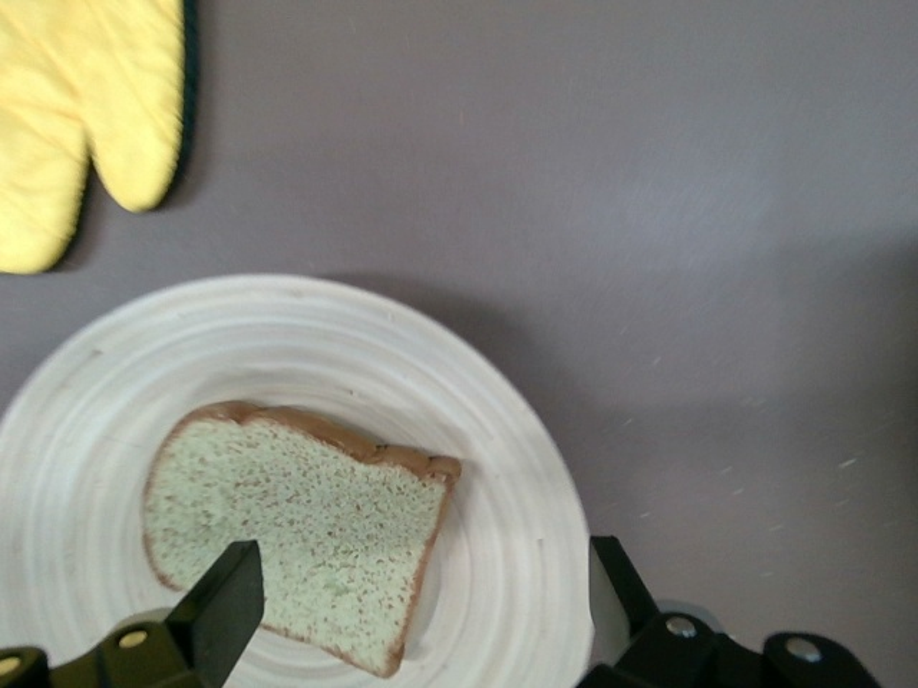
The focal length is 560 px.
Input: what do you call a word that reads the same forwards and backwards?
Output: A palindrome
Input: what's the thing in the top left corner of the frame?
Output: A yellow oven mitt
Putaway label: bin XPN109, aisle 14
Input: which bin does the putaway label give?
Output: XPN109
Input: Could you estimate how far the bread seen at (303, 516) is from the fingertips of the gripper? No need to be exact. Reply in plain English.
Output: About 13 cm straight-line.
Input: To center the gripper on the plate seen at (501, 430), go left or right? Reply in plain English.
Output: That's right.
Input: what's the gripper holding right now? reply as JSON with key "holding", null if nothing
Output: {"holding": null}
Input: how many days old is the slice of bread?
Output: Can't tell the bread's age from a photo.
